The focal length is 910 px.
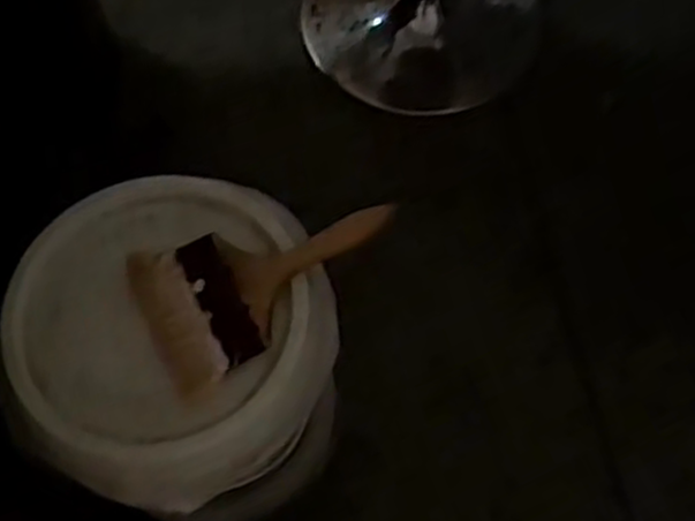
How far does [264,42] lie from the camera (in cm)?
145.9

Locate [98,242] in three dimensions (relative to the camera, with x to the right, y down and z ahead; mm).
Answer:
(-204, -15, 756)

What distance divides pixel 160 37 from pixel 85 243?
0.874 m

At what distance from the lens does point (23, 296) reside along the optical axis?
2.398ft

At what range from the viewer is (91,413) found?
0.716m

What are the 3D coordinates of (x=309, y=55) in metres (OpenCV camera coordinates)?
(-0.060, -0.325, 1.454)

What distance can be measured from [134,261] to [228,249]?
3.06 inches

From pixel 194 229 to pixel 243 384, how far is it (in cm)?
14.2

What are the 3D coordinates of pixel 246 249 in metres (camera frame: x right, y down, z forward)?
(-0.082, -0.009, 0.745)

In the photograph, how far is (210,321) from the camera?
0.715 meters

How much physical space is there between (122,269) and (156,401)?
0.367 ft

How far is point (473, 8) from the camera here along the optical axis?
1.406 meters

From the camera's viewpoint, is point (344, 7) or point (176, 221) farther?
point (344, 7)

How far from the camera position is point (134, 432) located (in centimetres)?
71.3

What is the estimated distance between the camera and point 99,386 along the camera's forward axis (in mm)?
720

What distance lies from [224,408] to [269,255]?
0.130 m

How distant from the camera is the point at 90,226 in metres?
0.764

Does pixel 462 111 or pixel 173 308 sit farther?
pixel 462 111

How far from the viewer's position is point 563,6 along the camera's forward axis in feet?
4.538

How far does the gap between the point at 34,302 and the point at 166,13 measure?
91.0 centimetres

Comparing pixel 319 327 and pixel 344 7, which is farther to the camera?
pixel 344 7
